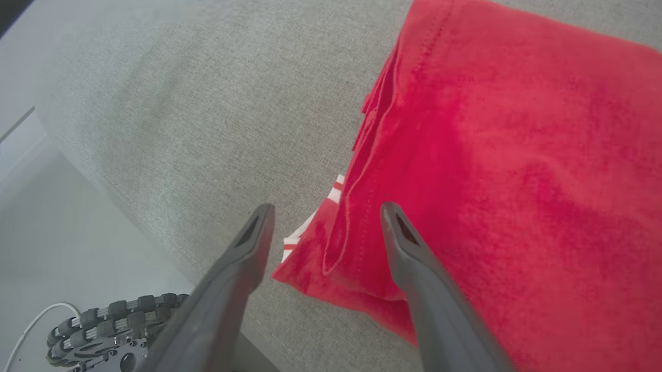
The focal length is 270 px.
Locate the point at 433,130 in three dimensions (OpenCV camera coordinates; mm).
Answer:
(51, -28, 132)

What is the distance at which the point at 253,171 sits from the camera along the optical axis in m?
0.18

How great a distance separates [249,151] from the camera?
182 mm

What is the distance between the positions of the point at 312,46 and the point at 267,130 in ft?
0.23

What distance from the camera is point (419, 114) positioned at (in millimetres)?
132

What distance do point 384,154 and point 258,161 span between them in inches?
3.50

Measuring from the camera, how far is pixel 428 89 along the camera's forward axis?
5.23 inches

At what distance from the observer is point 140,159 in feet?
0.70

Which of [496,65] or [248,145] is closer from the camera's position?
[496,65]

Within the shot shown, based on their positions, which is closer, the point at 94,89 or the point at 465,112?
the point at 465,112

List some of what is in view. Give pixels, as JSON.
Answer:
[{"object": "thin white cable", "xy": [21, 339]}]

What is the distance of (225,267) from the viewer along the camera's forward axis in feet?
0.25

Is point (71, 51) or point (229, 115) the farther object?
point (71, 51)

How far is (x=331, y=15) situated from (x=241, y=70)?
3.09 inches

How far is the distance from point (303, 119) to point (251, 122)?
0.04m

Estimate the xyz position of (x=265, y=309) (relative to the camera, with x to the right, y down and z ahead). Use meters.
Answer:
(-0.037, 0.071, 0.148)

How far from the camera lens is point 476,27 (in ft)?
0.44

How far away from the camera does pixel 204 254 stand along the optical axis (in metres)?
0.17
